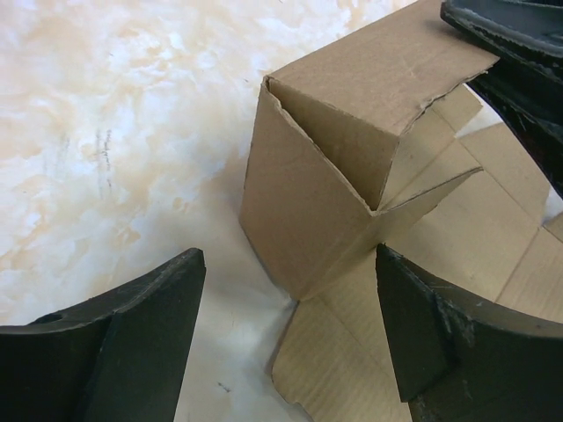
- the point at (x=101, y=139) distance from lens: 175 mm
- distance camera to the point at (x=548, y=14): 110 mm
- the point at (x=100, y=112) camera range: 181 mm
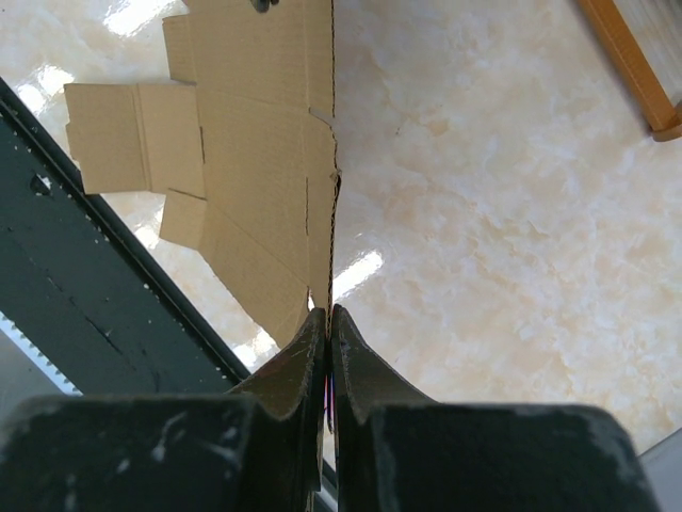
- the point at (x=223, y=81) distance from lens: 270 mm
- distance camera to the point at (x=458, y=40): 360 mm
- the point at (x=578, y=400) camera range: 441 mm
